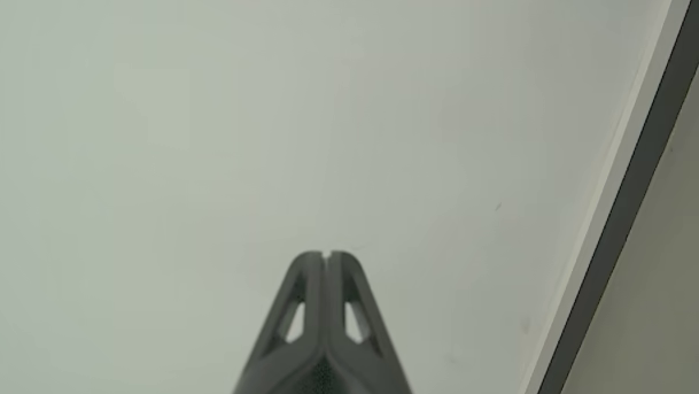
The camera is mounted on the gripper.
How much distance separates the camera from point x=507, y=234?
(A) 77.6 cm
(B) 147.7 cm
A
Can you estimate how far point x=24, y=67 is from point x=552, y=75?
(A) 117.3 cm
(B) 30.5 cm
(C) 59.8 cm
C
Give me the range from the camera to point x=24, y=67.
(A) 61.9 cm
(B) 157.0 cm
(C) 98.6 cm
A
Depth estimate for point x=380, y=71, please.
(A) 250.3 cm
(B) 65.5 cm
(C) 489.1 cm
(D) 128.1 cm
B
Give me the depth of point x=119, y=136.
(A) 126.6 cm
(B) 241.2 cm
(C) 34.9 cm
(D) 66.5 cm
D
Looking at this photo, what's the depth of point x=52, y=378?
(A) 82.9 cm
(B) 12.3 cm
(C) 23.2 cm
(D) 43.9 cm
A
What distance separates point x=624, y=172 from the camera?
(A) 47.1 cm
(B) 73.3 cm
B
I want to know how far point x=552, y=75 is from the camera.
(A) 67.7 cm
(B) 121.0 cm
A
